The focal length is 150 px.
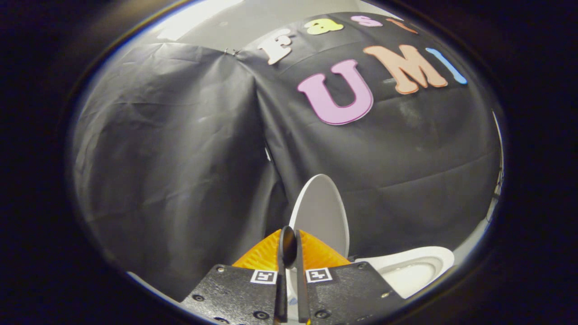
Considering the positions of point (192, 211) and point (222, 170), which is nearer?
point (192, 211)

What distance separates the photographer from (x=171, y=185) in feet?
1.010

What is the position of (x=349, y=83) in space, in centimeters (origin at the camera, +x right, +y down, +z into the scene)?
(23.4, -39.2, 47.3)

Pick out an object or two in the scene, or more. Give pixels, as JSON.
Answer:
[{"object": "open white toilet bowl", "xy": [413, 268]}, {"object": "white oval plastic toilet lid", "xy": [321, 212]}]

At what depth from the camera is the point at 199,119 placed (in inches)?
17.83

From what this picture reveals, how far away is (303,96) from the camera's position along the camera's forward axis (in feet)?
1.963

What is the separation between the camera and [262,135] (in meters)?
0.657

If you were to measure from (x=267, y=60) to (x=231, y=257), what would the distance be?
1147 mm

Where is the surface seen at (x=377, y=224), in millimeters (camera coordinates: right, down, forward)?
(342, 273, 468)

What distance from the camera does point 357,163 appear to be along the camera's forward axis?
502 millimetres

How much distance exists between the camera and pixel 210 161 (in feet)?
1.384

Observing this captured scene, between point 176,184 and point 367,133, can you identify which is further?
point 367,133

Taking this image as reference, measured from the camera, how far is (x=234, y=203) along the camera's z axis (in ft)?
1.382

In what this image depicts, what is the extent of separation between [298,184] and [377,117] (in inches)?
17.61

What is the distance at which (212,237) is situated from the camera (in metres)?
0.321

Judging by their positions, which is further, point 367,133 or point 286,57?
point 286,57

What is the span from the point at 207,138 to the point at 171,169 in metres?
0.186

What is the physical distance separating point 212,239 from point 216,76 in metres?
0.884
